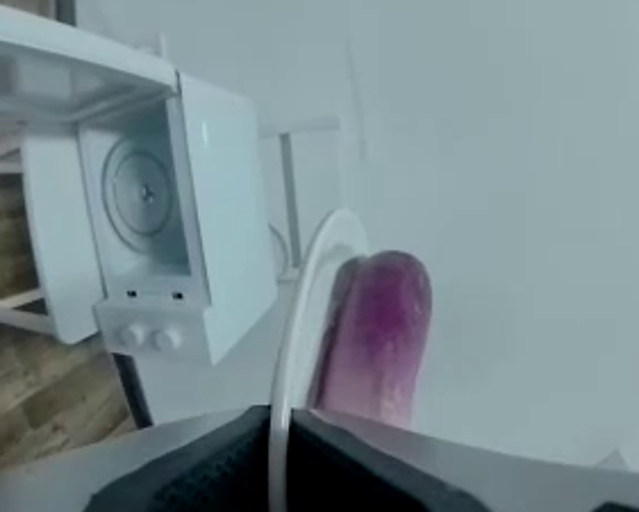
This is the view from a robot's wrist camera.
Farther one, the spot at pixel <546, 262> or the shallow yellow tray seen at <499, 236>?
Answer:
not in the image
camera to the spot at pixel <183, 290> longer than camera to the spot at pixel <353, 10>? Answer yes or no.
Answer:
no
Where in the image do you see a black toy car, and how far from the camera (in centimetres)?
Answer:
no black toy car visible
Check whether the distance from the camera to the open microwave seen at <137, 210> is below 25 centimetres. Answer yes or no.
Answer:
no
